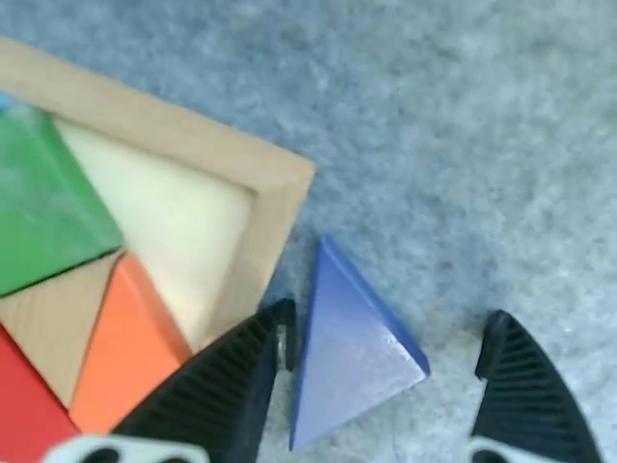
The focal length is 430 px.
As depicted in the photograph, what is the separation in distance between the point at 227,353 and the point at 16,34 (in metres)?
0.083

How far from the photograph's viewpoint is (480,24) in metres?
0.093

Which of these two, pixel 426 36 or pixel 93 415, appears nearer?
pixel 426 36

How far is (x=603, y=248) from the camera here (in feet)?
0.363

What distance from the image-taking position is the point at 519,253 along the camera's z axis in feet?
0.364

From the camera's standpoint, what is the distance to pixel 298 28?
9.4 centimetres

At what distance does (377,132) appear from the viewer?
0.101 metres

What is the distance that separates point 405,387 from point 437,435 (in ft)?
0.090

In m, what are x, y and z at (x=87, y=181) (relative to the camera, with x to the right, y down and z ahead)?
(-0.053, -0.012, 0.101)

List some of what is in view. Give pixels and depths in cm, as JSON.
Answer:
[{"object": "tray", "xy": [257, 178], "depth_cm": 9.7}, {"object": "carpet", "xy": [482, 124], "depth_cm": 10.0}, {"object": "dark blue triangle", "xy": [349, 370], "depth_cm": 11.5}]

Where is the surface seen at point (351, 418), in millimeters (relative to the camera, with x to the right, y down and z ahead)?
(9, 51, 120)

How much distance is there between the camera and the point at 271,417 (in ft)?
0.425

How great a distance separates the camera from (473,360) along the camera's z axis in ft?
0.400

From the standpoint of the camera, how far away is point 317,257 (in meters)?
0.106

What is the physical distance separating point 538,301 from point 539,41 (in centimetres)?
6.4

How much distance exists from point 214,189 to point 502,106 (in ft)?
0.226

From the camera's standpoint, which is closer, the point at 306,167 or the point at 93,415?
the point at 306,167
